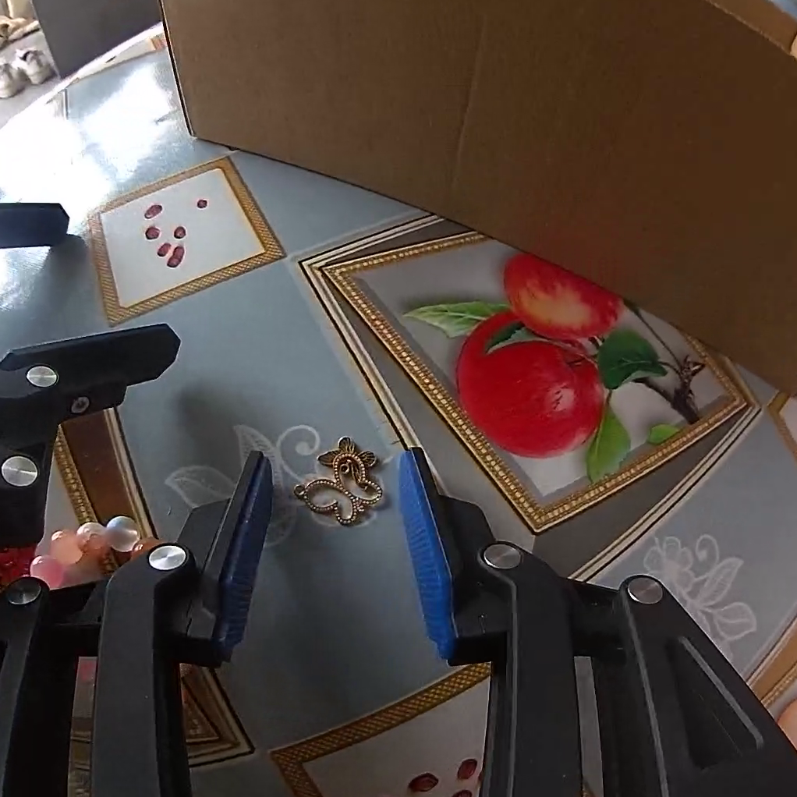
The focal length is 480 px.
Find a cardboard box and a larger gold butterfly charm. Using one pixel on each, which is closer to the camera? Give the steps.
Cardboard box: at (517, 69), depth ~ 10.6 cm
Larger gold butterfly charm: at (348, 464), depth ~ 12.6 cm
Comparison: 10.6 < 12.6
Closer to the camera: cardboard box
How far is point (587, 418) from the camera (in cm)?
13.2
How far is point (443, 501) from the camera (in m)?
0.097
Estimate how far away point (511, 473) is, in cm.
12.5
